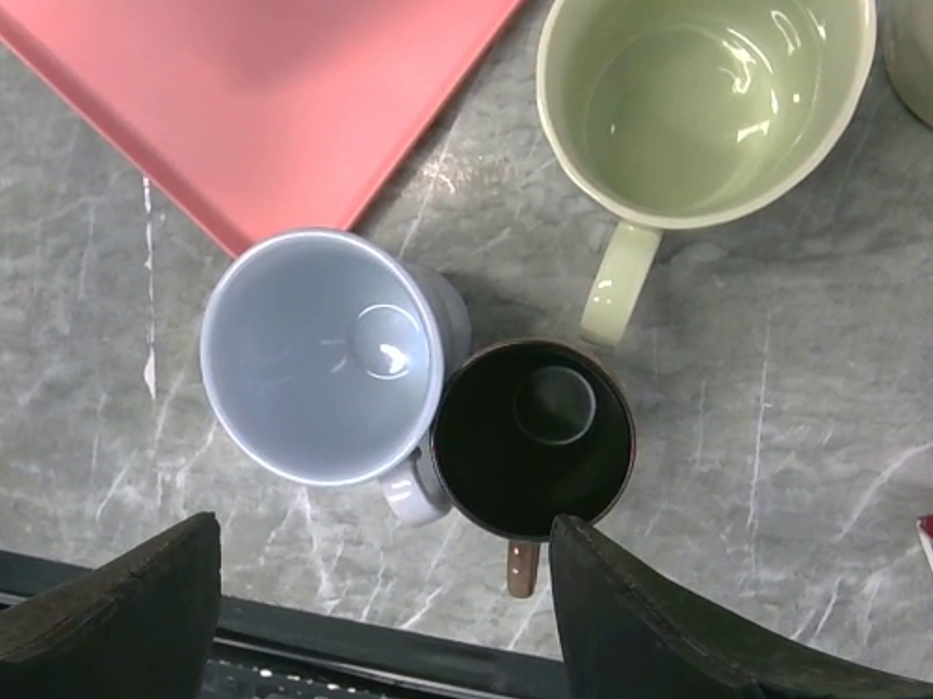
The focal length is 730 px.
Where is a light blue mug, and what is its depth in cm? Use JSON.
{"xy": [331, 348], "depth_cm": 30.2}
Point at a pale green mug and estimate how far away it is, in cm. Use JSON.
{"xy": [686, 110], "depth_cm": 27.5}
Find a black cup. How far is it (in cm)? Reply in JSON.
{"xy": [534, 432], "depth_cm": 31.5}
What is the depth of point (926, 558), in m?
0.289
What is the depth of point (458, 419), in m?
0.261
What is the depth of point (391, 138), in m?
0.310
